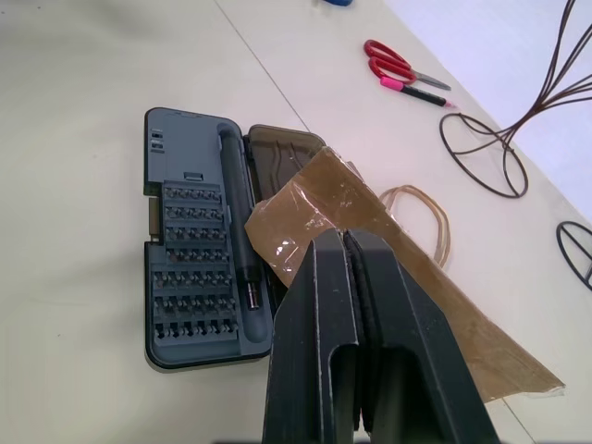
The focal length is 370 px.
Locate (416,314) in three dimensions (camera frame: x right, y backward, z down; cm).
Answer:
(2.2, -6.4, 1.6)

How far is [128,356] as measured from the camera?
209 millimetres

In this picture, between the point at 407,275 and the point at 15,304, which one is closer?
the point at 407,275

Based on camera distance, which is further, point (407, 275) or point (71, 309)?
point (71, 309)

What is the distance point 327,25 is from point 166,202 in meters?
0.439

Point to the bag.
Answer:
(446,302)

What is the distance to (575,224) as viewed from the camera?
55.7 cm

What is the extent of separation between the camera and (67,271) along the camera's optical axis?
0.222m

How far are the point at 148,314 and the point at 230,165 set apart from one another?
0.403 ft

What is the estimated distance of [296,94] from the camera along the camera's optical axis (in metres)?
0.425

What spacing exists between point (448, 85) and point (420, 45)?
103 mm

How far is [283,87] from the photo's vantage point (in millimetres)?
423

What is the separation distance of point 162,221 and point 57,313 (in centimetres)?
7.9

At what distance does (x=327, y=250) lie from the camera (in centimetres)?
7.9

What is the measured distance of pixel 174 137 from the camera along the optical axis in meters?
0.274

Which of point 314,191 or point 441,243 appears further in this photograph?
point 441,243

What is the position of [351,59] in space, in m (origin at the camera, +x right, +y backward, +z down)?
(0.088, -0.531, -0.237)

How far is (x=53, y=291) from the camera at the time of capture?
0.213m
